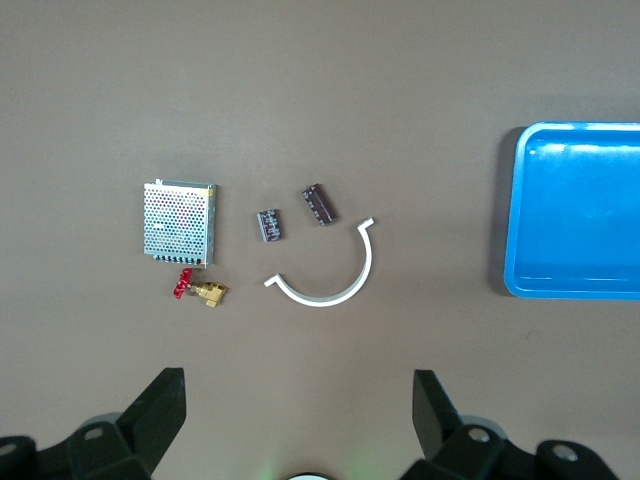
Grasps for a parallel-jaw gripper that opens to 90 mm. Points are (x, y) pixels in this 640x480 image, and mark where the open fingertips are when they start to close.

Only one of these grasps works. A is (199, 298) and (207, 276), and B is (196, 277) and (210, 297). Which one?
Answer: A

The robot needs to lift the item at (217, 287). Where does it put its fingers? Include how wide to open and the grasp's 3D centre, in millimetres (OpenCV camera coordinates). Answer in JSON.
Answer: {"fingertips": [[198, 298], [207, 275]], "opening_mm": 42, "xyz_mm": [-197, 70, 635]}

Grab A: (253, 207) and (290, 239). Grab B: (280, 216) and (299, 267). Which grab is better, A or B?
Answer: A

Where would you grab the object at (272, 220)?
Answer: [[257, 228], [285, 220]]

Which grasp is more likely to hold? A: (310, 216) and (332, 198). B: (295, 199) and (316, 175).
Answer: A

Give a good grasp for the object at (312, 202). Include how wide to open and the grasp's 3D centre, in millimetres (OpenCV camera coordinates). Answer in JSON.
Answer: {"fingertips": [[306, 212], [333, 196]], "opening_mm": 49, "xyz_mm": [-5, -62, 608]}

